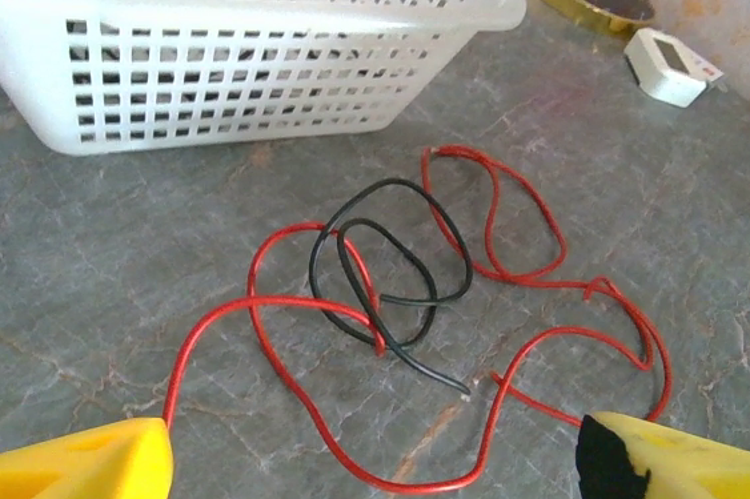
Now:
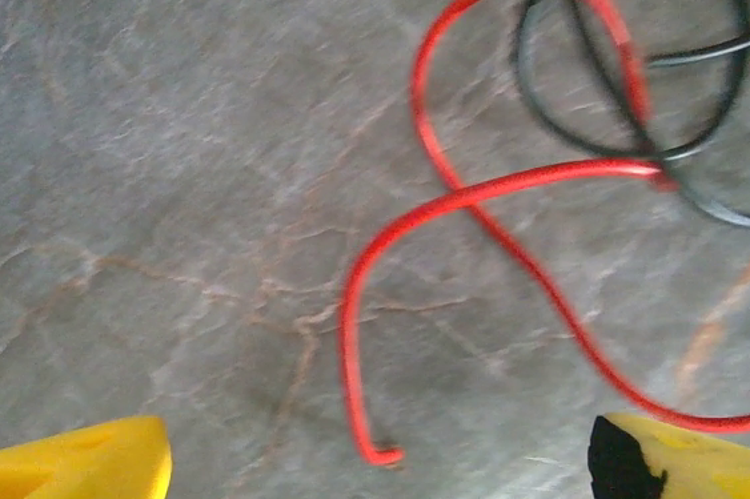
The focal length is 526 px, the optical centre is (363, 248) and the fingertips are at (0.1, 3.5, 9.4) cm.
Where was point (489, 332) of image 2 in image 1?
[264, 439]
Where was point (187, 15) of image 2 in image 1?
[120, 208]
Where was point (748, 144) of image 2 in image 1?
[433, 357]
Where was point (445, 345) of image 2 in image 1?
[231, 443]
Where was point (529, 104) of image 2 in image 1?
[316, 307]
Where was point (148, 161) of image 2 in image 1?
[54, 277]
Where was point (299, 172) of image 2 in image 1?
[161, 310]
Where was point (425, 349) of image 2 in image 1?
[216, 443]
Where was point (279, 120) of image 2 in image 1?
[158, 278]
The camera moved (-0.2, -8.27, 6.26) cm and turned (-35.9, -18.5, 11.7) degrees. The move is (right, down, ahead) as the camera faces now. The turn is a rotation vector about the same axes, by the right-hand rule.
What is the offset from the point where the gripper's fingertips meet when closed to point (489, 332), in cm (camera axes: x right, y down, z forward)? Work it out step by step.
In image 1: (264, 439)
Lens distortion: small
Without the rotation = (264, 439) rotated by (35.9, 18.5, -11.7) degrees = (446, 95)
Disparity in y = 95 − 332 = -237 px
Pixels from centre = 95 − 248 = -153 px
Depth = (focal length × move down − pixels from centre × move ahead) / disparity = (526 × (-8.27) − (-153) × 6.26) / (-237) = (-4350.02 − (-957.78)) / (-237) = -3392.24 / (-237) = 14.3 cm
Right of the camera = (x − centre x) × depth / focal length = (489 − 363) × 14.3 / 526 = 3.4 cm
Down from the camera = (y − centre y) × depth / focal length = (332 − 248) × 14.3 / 526 = 2.3 cm
Offset = (right, down, depth) − fingertips = (3.4, 2.3, 14.3) − (0.1, 3.5, 9.4) = (3.3, -1.2, 4.9) cm
Between the fingers? no
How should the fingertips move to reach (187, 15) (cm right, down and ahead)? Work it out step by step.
In image 1: (120, 208)
Lens distortion: small
Without the rotation = (120, 208) rotated by (35.9, 18.5, -11.7) degrees = (234, -121)
Disparity in y = -121 − 15 = -136 px
Pixels from centre = -121 − 248 = -369 px
Depth = (focal length × move down − pixels from centre × move ahead) / disparity = (526 × (-8.27) − (-369) × 6.26) / (-136) = (-4350.02 − (-2309.94)) / (-136) = -2040.08 / (-136) = 15.0 cm
Right of the camera = (x − centre x) × depth / focal length = (187 − 363) × 15.0 / 526 = -5.0 cm
Down from the camera = (y − centre y) × depth / focal length = (15 − 248) × 15.0 / 526 = -6.6 cm
Offset = (right, down, depth) − fingertips = (-5.0, -6.6, 15.0) − (0.1, 3.5, 9.4) = (-5.1, -10.1, 5.6) cm
Between the fingers? no
